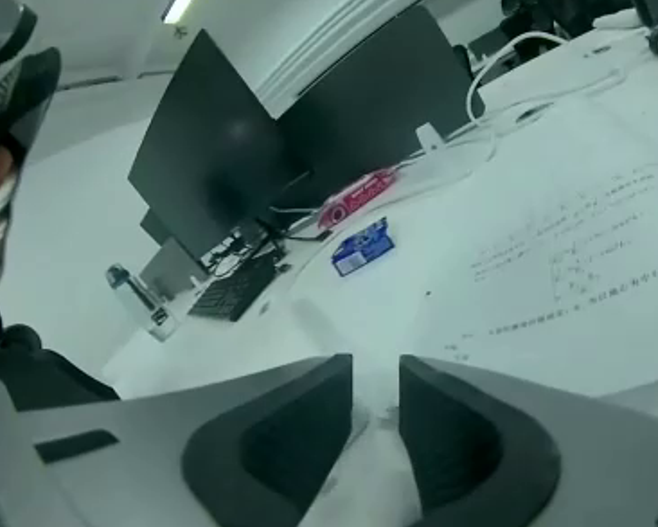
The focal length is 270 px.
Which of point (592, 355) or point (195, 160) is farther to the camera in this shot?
point (195, 160)

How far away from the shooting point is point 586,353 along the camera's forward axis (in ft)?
0.268

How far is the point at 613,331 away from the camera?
7.7 centimetres

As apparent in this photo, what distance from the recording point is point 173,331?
72.0 centimetres

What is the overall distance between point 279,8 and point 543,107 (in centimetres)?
352.1

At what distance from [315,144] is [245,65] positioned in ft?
11.484

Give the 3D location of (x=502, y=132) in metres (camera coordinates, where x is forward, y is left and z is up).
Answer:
(0.320, -0.255, 0.190)

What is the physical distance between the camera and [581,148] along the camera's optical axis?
0.170m

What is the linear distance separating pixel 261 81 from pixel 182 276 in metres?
2.923

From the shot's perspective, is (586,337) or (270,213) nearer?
(586,337)

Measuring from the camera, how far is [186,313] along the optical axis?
0.833m

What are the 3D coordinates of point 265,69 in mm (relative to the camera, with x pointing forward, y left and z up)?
(2923, 893, 2421)

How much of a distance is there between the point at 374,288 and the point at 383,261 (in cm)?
4.0

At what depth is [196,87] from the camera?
0.465 metres

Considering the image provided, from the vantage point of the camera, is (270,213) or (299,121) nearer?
(299,121)

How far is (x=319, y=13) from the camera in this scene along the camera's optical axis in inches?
88.87

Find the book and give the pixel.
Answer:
(655,245)

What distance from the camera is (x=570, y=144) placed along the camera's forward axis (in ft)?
0.607
